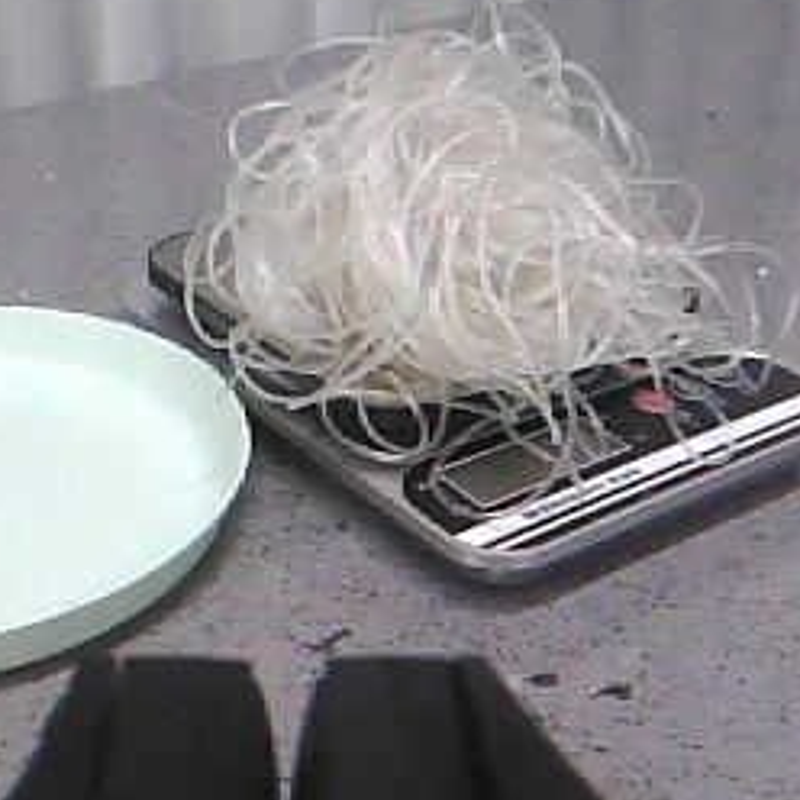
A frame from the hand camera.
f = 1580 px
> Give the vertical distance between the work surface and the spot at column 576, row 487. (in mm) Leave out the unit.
22
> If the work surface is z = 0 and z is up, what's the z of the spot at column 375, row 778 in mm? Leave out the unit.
175
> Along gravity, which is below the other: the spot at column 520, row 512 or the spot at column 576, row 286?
spot at column 520, row 512
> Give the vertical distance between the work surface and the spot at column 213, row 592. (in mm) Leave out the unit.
0
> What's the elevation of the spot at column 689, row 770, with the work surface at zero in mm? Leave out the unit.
0
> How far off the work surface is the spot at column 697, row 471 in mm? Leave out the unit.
21
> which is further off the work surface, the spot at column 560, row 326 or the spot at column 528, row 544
spot at column 560, row 326
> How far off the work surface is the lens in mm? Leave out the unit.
243
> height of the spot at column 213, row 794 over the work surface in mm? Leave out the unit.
177
